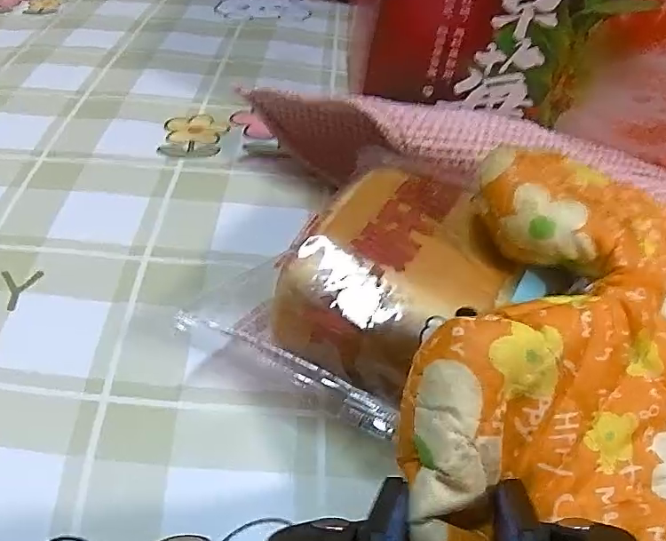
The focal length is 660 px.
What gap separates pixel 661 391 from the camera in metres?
0.153

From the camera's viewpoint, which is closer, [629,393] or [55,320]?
[629,393]

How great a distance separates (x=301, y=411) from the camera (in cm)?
18.8

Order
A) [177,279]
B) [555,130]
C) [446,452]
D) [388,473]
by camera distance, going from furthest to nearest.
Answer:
1. [555,130]
2. [177,279]
3. [388,473]
4. [446,452]

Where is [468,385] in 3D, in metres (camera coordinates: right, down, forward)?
(0.028, 0.024, 0.137)

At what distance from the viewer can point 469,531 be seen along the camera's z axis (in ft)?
0.430

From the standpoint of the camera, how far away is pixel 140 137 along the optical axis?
0.300m

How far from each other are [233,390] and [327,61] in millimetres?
260

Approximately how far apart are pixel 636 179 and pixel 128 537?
24.8 centimetres

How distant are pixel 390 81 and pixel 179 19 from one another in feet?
0.712

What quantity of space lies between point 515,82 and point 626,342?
0.157m

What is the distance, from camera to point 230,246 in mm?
245

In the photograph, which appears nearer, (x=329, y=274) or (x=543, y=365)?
(x=543, y=365)

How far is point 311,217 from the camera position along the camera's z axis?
0.265 m

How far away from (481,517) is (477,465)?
1.3 cm

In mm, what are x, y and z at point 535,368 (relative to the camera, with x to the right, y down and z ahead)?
(45, 21, 142)

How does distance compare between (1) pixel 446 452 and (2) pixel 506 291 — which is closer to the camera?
(1) pixel 446 452

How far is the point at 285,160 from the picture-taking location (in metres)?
0.297

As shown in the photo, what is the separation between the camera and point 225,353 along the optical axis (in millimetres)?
203

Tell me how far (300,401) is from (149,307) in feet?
0.203

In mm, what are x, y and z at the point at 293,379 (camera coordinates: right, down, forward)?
(-12, 32, 197)

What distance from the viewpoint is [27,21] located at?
0.409m

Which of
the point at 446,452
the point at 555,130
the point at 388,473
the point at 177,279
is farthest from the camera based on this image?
the point at 555,130
